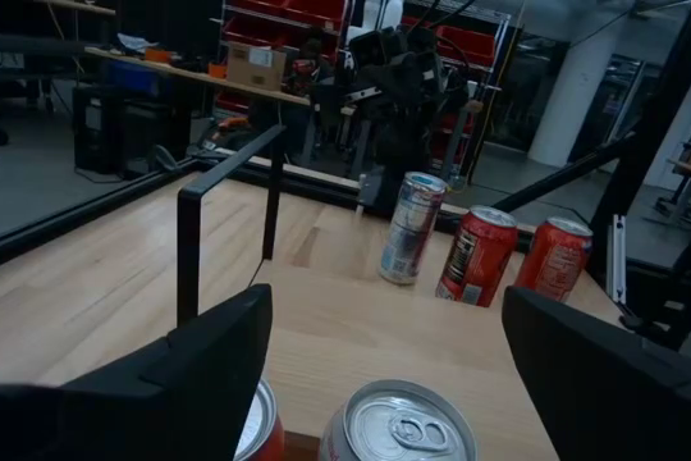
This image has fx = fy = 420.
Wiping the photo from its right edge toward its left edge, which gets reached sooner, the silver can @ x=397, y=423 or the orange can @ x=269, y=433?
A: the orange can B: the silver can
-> B
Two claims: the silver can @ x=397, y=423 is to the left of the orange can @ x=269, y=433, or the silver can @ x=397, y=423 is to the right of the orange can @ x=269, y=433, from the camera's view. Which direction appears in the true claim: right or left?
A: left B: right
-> B
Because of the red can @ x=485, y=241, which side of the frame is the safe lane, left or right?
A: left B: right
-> A
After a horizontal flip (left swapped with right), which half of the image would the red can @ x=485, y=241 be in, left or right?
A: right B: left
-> B
